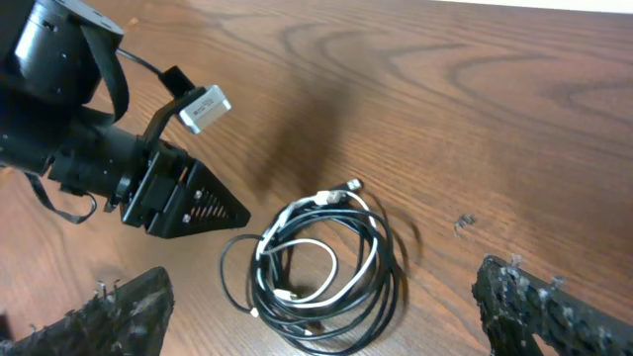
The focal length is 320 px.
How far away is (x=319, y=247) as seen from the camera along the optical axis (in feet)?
1.128

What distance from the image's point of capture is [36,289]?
1.714 ft

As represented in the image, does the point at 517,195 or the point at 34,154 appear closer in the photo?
the point at 34,154

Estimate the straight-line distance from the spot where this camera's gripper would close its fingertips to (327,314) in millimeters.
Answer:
216

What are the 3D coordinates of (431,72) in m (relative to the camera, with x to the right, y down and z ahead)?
(0.139, -0.122, 0.376)

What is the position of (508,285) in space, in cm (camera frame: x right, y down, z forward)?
(4.9, 2.8, 8.1)

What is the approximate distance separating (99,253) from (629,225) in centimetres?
63.2

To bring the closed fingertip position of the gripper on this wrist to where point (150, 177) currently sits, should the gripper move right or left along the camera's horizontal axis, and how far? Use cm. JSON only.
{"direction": "left", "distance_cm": 12.1}

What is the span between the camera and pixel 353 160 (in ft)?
1.219

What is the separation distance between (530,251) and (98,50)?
35.3 cm

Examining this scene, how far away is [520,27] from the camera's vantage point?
35.3 cm

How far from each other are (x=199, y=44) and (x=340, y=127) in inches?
15.77

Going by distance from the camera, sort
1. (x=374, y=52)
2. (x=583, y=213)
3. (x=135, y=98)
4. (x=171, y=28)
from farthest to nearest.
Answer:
(x=171, y=28), (x=135, y=98), (x=374, y=52), (x=583, y=213)

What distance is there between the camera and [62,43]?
0.194 m

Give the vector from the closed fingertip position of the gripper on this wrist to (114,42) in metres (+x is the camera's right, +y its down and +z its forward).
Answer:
(-0.133, -0.125, 0.118)

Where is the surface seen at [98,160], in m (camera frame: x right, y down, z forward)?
(-0.157, -0.012, 0.232)

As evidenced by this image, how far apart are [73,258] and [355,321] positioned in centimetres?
48.3

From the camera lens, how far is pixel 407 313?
11.12 inches

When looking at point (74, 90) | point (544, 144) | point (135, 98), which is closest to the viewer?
point (74, 90)

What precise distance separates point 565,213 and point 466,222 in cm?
7.6

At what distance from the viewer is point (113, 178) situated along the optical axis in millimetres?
239

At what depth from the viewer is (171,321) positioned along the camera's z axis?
1.258 ft

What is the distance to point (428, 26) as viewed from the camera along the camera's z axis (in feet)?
1.336

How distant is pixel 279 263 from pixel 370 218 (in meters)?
0.110

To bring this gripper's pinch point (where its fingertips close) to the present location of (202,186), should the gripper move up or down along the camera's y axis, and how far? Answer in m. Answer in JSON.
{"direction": "up", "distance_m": 0.027}

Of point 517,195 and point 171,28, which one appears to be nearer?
point 517,195
